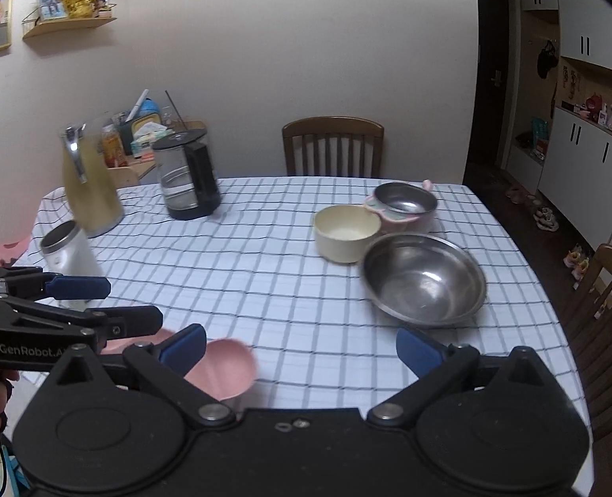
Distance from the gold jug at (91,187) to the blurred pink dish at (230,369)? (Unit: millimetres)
576
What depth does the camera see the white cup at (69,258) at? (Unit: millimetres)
365
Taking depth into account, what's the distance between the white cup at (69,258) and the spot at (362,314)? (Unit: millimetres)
473
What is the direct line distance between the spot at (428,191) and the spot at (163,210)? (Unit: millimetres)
624
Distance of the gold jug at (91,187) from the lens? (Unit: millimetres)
556
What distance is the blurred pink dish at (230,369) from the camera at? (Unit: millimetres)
295
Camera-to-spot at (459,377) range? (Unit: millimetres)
70
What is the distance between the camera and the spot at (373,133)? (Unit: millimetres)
1219
